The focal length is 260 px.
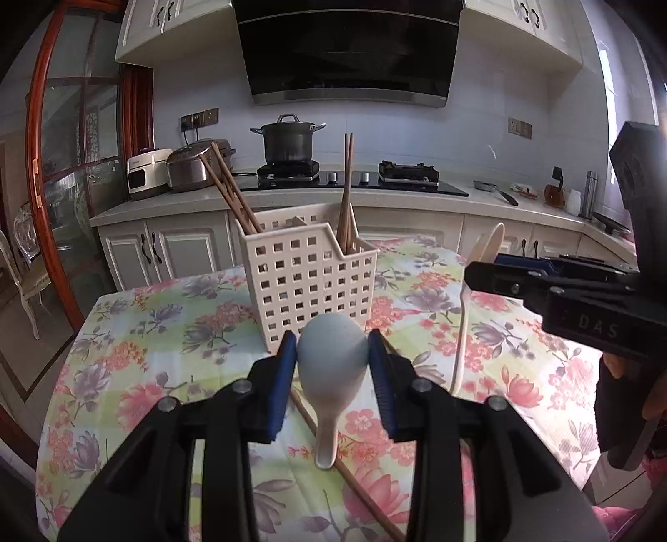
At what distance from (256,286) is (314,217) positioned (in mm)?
128

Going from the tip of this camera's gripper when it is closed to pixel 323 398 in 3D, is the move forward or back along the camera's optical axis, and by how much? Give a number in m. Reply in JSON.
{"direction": "back", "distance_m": 0.018}

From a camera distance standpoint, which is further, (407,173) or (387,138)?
(387,138)

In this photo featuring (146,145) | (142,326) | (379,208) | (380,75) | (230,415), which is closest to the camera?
(230,415)

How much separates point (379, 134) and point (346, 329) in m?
1.237

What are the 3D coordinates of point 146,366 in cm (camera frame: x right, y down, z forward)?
(-24.0, 11.8, 25.2)

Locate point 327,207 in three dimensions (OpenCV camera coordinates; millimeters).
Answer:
(-7, -87, 325)

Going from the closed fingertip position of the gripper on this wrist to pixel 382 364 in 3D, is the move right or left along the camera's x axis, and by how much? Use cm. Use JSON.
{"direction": "right", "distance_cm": 1.9}

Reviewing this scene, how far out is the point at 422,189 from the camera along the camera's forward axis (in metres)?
0.758

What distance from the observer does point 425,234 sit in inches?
29.43

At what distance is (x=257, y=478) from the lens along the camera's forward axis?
0.157 m

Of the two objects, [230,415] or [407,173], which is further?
[407,173]

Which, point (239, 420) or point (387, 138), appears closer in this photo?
point (239, 420)

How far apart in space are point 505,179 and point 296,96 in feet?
3.891

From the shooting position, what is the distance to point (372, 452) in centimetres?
18.3

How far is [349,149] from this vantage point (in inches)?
12.47

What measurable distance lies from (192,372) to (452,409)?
0.288 metres

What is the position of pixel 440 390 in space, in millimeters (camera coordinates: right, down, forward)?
(35, 38, 72)

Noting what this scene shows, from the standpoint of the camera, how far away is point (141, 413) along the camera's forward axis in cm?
19.0

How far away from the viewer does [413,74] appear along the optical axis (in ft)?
2.697

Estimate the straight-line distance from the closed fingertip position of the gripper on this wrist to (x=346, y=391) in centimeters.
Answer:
2.8

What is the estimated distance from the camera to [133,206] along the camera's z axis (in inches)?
32.96

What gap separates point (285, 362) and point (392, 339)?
0.243 metres

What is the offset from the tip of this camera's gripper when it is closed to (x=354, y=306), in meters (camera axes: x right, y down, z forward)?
(0.028, 0.004, 0.186)

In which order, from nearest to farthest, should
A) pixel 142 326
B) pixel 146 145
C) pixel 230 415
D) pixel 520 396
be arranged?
pixel 230 415
pixel 520 396
pixel 142 326
pixel 146 145

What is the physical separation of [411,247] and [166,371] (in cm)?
54.5

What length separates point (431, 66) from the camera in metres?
0.769
